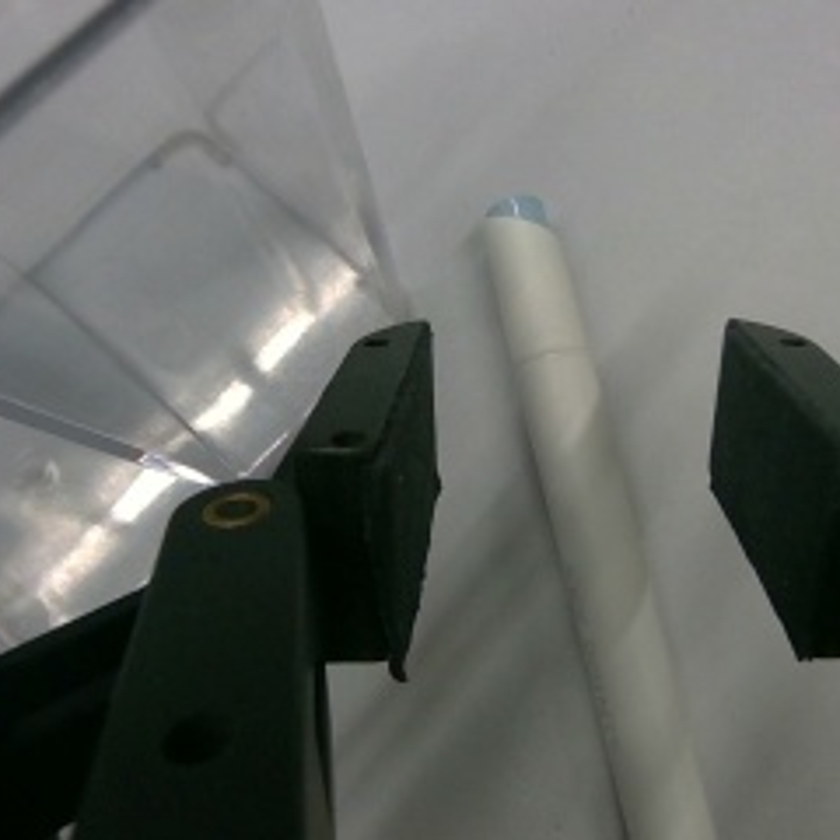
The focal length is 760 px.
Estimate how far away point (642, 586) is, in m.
0.114
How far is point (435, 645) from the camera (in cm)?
12.1
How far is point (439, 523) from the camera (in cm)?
12.6
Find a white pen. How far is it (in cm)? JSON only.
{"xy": [579, 509], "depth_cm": 11.6}
